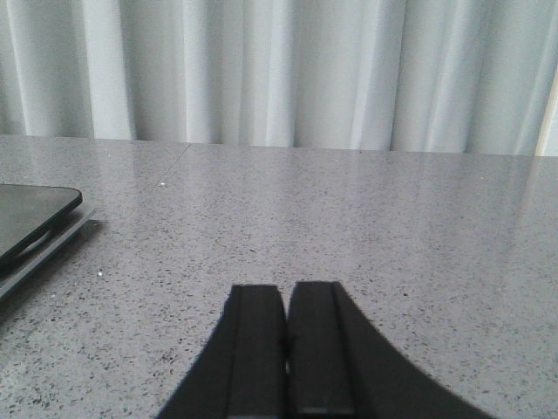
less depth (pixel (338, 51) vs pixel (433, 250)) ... pixel (433, 250)
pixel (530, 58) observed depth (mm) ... 650
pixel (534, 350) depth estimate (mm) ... 262
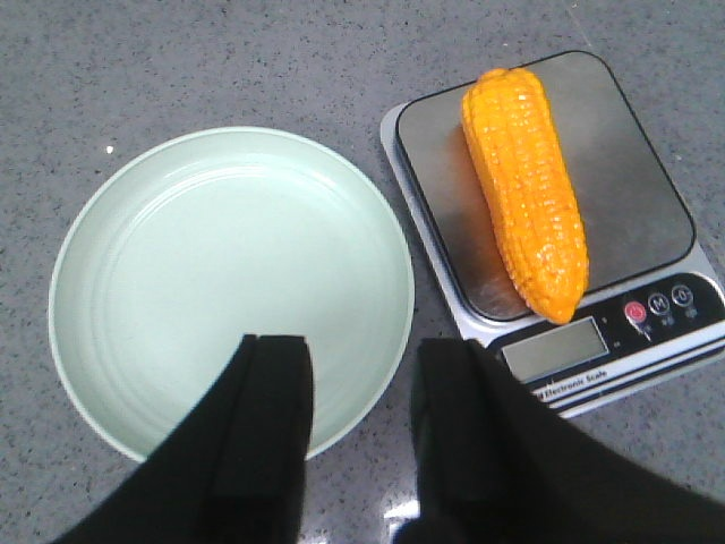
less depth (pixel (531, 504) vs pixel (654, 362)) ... pixel (531, 504)
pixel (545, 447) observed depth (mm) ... 77
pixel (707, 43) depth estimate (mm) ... 385
